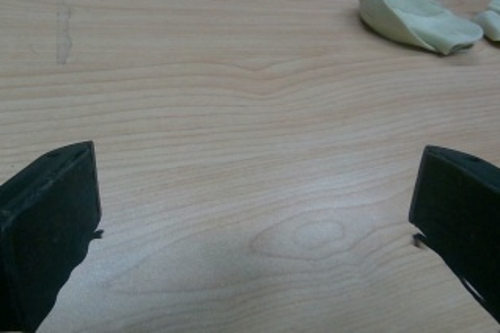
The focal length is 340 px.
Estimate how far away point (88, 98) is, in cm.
18.9
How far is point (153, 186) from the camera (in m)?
0.155
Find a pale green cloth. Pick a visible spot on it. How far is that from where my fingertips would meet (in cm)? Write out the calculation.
Where the fingertips would meet: pixel (252, 169), depth ≈ 11.4 cm
Pale green cloth: pixel (411, 19), depth ≈ 29.2 cm
Ahead = object depth - fingertip depth = 29.2 - 11.4 = 17.8 cm
Right of the fingertips ≈ 15.2 cm
Down from the fingertips ≈ -11.7 cm
Total distance = √(ahead² + right² + down²) = √(17.8² + 15.2² + (-11.7)²) = 26.2 cm
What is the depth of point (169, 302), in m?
0.121
